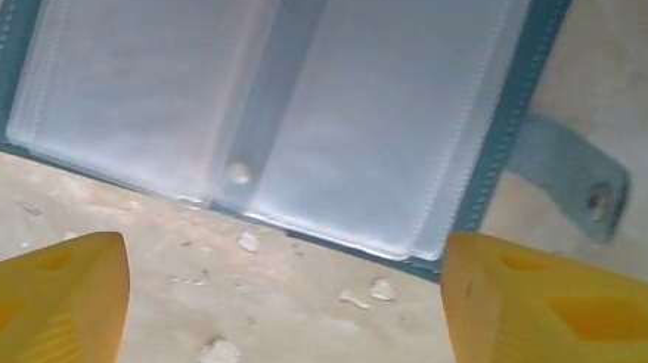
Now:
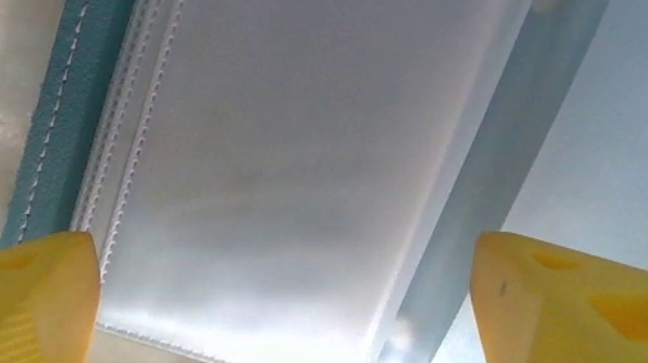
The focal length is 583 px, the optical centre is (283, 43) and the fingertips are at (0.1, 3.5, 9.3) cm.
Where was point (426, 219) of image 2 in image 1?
[241, 86]
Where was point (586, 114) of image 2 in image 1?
[343, 17]
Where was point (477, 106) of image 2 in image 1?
[270, 11]
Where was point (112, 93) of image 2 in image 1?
out of view
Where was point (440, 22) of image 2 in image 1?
out of view
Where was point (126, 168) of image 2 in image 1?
[52, 45]
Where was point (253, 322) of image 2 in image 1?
[135, 152]
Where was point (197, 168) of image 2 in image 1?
[95, 45]
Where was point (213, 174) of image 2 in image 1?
[105, 49]
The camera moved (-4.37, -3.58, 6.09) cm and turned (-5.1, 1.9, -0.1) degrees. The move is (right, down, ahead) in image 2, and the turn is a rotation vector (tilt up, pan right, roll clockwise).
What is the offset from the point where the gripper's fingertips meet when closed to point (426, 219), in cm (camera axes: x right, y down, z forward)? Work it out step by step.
Match in image 1: (241, 86)
Lens distortion: small
Corrected for the turn = (241, 86) rotated by (5.1, -1.9, 0.1) degrees = (222, 34)
Shift in x = 222 - 426 = -204 px
Pixels from centre = 222 - 283 = -61 px
Depth = (focal length · move right - pixels from centre · move ahead) / shift = (583 · (-4.37) - (-61) · 6.09) / (-204) = (-2547.71 - (-371.49)) / (-204) = -2176.22 / (-204) = 10.7 cm
Right of the camera = (x - centre x) · depth / focal length = (426 - 283) · 10.7 / 583 = 2.6 cm
Down from the camera = (y - centre y) · depth / focal length = (219 - 43) · 10.7 / 583 = 3.2 cm
From the fingertips = (right, down, depth) - fingertips = (2.6, 3.2, 10.7) - (0.1, 3.5, 9.3) = (2.5, -0.3, 1.4) cm
Between the fingers? maybe
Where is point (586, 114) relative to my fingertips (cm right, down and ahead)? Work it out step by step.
Match in image 1: (343, 17)
Lens distortion: small
Corrected for the turn = (343, 17) rotated by (5.1, -1.9, 0.1) degrees = (324, -35)
Shift in x = 324 - 586 = -262 px
Pixels from centre = 324 - 283 = 41 px
Depth = (focal length · move right - pixels from centre · move ahead) / shift = (583 · (-4.37) - 41 · 6.09) / (-262) = (-2547.71 - 249.69) / (-262) = -2797.4 / (-262) = 10.7 cm
Right of the camera = (x - centre x) · depth / focal length = (586 - 283) · 10.7 / 583 = 5.6 cm
Down from the camera = (y - centre y) · depth / focal length = (114 - 43) · 10.7 / 583 = 1.3 cm
From the fingertips = (right, down, depth) - fingertips = (5.6, 1.3, 10.7) - (0.1, 3.5, 9.3) = (5.5, -2.2, 1.4) cm
Between the fingers? no
